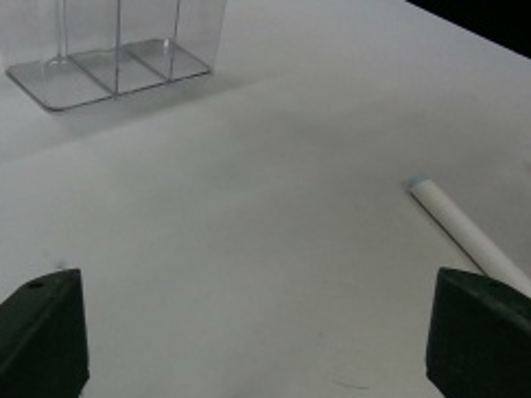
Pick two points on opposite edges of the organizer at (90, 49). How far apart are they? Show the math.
Physical size ≈ 13.3 cm
Edge pixels: (3, 55), (215, 55)
Size in the image = 215 - 3 = 212 px
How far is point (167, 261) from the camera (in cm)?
20.3
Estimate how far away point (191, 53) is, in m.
0.306
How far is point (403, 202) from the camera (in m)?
0.265
